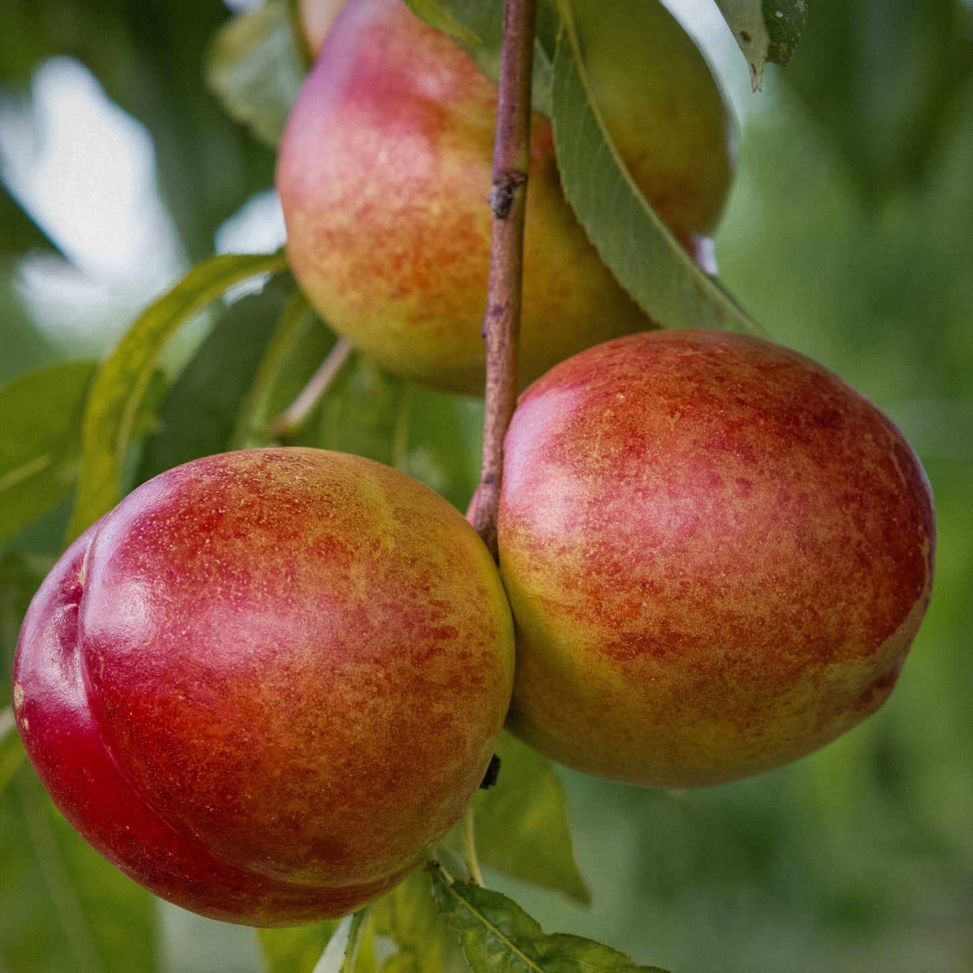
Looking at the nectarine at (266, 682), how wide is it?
To grasp the nectarine at (266, 682), the gripper must open about 6.3 cm.
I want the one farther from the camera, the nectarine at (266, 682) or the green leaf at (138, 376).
In terms of distance to the camera, between the nectarine at (266, 682) and the green leaf at (138, 376) the larger belongs to the green leaf.
